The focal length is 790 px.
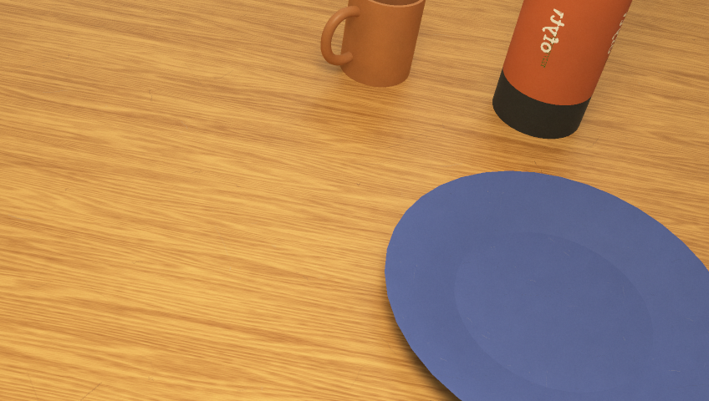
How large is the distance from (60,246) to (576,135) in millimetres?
473

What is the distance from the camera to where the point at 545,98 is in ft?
2.360

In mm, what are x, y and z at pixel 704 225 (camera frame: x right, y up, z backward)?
(304, -21, -691)

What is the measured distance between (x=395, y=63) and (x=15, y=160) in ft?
1.144

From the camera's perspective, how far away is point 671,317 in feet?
1.954

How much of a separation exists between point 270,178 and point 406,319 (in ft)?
0.604

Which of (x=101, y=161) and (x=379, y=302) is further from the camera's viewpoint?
(x=101, y=161)

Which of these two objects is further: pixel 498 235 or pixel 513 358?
pixel 498 235

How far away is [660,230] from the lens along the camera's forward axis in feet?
2.121

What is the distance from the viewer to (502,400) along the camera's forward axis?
0.514 m

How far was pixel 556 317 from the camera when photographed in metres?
0.586

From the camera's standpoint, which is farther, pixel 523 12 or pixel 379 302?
pixel 523 12

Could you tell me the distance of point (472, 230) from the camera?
635 mm

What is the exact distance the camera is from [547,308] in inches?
23.25

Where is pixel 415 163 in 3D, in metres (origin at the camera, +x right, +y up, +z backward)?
(0.054, 0.033, -0.697)

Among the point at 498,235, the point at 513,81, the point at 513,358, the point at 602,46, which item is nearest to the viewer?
the point at 513,358

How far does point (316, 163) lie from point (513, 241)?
178 millimetres

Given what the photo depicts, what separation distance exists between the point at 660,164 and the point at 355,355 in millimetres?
378

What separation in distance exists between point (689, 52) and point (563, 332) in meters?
0.482

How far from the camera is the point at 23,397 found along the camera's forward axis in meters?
0.486

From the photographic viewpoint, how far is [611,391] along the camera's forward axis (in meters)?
0.543

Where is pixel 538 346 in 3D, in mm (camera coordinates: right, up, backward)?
(130, -104, -564)

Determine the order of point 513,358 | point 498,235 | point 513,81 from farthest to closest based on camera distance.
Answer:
point 513,81 > point 498,235 > point 513,358
